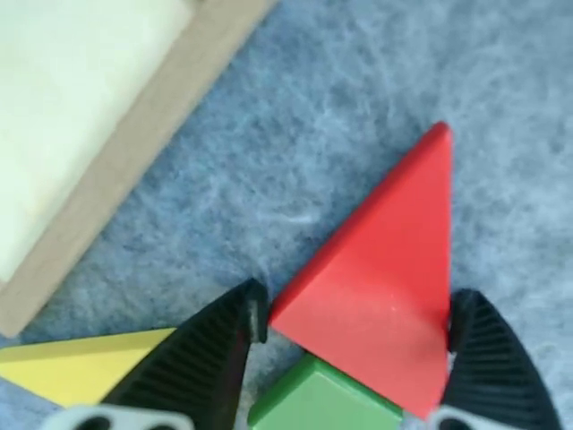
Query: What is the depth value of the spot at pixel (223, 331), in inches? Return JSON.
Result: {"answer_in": 3.9}
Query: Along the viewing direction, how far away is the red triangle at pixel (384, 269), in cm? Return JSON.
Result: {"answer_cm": 10.3}
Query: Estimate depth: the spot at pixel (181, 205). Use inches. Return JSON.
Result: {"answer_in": 4.2}
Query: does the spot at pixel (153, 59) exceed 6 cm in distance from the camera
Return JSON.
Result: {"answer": true}
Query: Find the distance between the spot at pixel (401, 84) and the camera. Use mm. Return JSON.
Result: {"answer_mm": 91}
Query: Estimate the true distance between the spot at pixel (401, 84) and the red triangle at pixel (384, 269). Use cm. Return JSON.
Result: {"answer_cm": 4.5}
